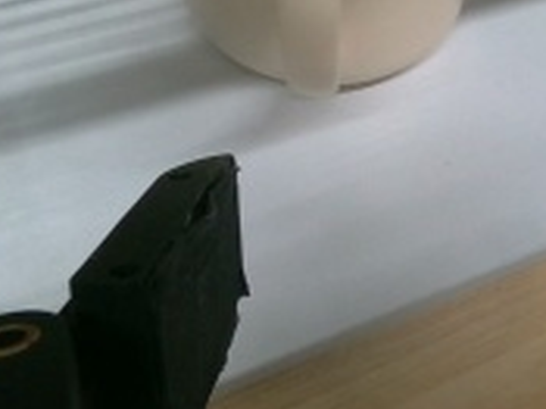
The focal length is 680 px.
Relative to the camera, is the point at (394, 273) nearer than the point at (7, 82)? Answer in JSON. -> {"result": true}
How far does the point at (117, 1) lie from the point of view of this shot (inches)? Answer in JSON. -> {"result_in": 8.5}
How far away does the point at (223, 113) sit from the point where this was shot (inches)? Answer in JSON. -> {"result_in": 7.5}
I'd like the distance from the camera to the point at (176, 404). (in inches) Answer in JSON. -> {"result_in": 3.1}
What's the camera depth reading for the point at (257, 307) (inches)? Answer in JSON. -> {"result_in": 6.4}
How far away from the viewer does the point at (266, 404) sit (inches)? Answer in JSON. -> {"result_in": 6.5}
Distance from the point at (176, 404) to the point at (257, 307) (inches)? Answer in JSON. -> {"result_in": 3.3}
